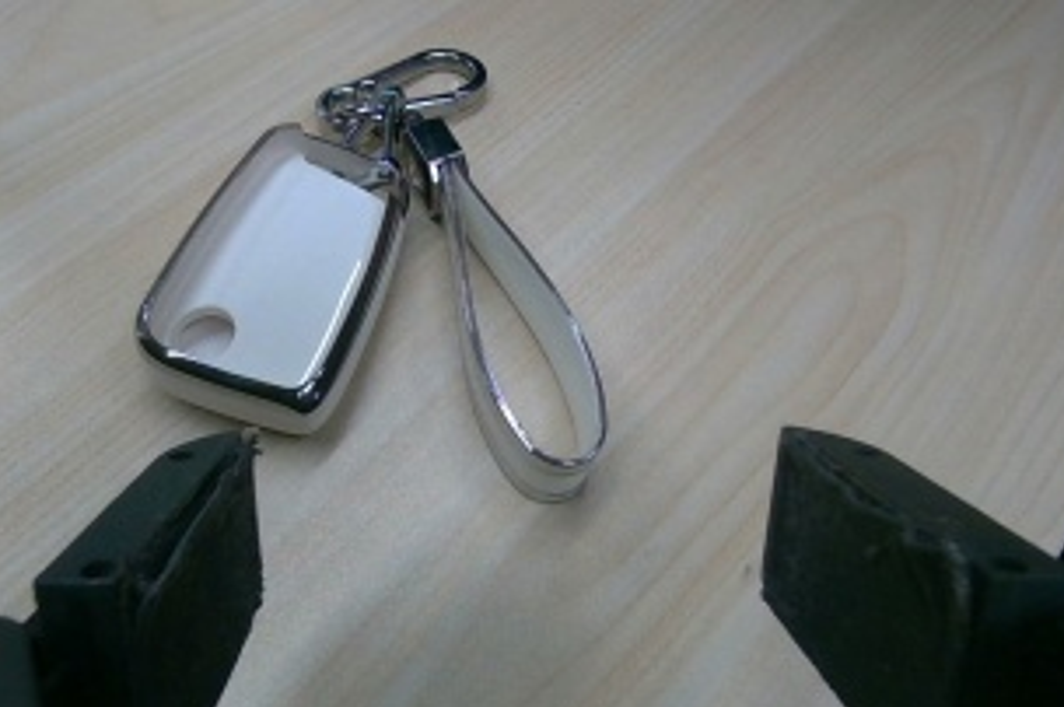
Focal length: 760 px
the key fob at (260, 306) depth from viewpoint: 0.15 m
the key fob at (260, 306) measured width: 0.04 m
